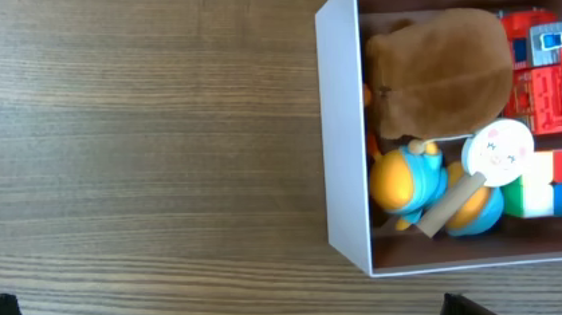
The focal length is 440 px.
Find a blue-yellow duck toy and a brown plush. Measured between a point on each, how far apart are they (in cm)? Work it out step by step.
Blue-yellow duck toy: at (411, 178), depth ~ 31.5 cm
Brown plush: at (440, 65), depth ~ 28.7 cm
Gap across the image ~ 7.7 cm
Depth gap = 31.5 - 28.7 = 2.8 cm
Total distance = sqrt(gap across the image**2 + depth gap**2) = sqrt(7.7**2 + 2.8**2) = 8.2 cm
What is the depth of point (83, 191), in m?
0.35
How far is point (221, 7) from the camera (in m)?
0.35
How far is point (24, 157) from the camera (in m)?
0.35
